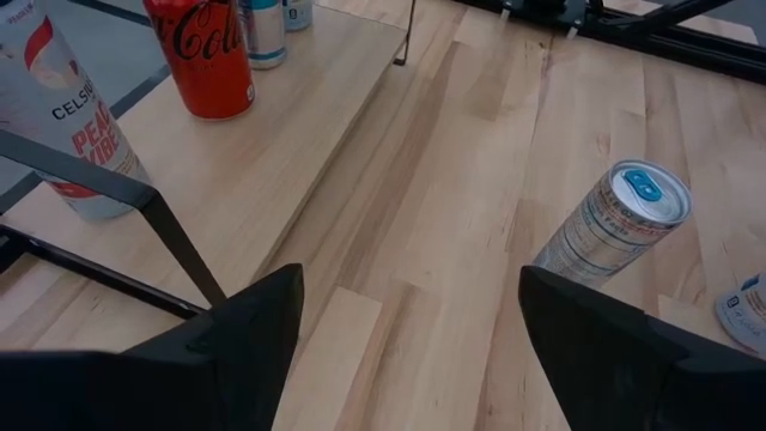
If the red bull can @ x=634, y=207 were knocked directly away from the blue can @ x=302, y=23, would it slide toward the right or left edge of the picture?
right
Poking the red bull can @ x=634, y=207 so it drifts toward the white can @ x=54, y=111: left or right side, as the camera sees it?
right
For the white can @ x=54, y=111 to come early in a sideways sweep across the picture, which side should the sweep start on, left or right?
left
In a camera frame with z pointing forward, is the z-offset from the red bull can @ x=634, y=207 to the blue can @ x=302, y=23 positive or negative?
positive
